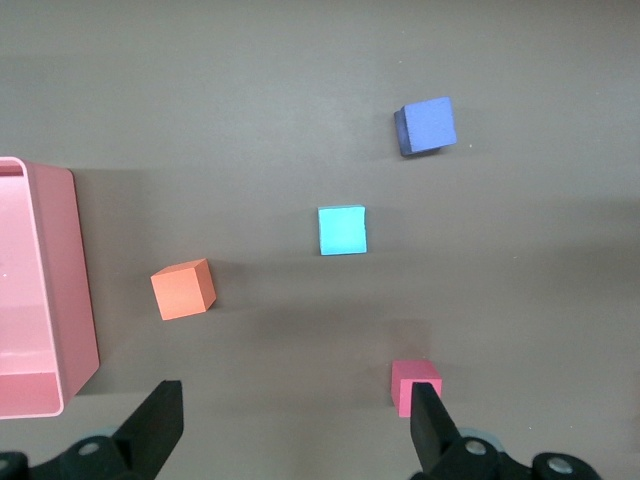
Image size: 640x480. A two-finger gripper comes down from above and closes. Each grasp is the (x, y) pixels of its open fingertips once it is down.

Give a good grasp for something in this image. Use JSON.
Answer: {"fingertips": [[312, 229], [369, 226]]}

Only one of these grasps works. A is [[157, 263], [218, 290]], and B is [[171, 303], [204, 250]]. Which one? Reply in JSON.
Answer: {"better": "A", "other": "finger_hits_object"}

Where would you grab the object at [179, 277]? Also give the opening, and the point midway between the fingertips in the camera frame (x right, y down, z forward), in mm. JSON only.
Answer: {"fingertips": [[178, 257], [192, 317]], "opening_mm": 86, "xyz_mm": [-190, 60, 533]}

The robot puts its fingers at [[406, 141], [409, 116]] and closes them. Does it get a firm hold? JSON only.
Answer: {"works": false, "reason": "too_narrow"}

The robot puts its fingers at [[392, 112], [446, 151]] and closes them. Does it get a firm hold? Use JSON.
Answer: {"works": true}

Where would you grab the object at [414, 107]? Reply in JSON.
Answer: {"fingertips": [[416, 159], [431, 94]]}

